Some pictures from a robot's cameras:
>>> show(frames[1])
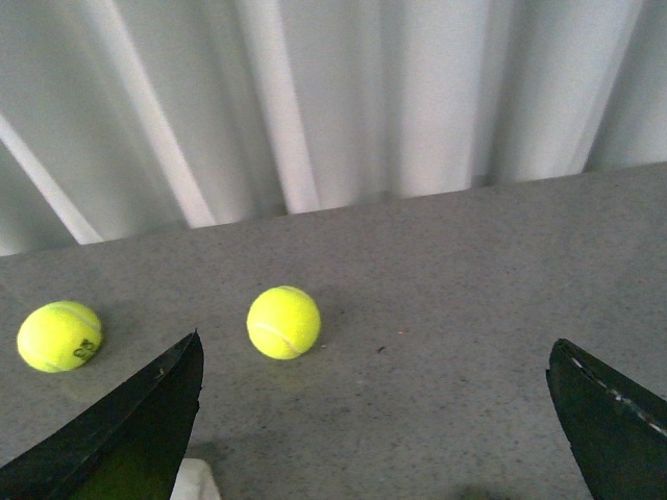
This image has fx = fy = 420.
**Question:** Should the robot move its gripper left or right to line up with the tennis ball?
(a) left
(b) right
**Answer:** a

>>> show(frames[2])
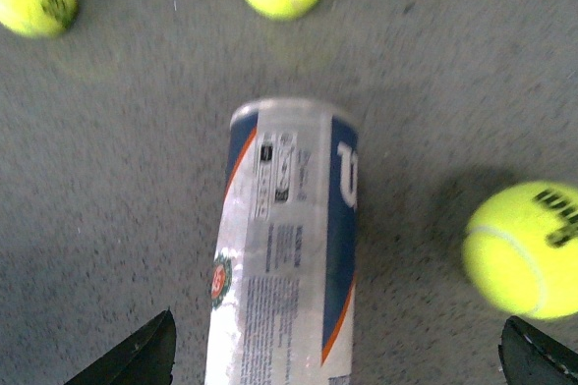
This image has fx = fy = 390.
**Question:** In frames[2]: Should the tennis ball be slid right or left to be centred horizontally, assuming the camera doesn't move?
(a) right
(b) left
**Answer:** b

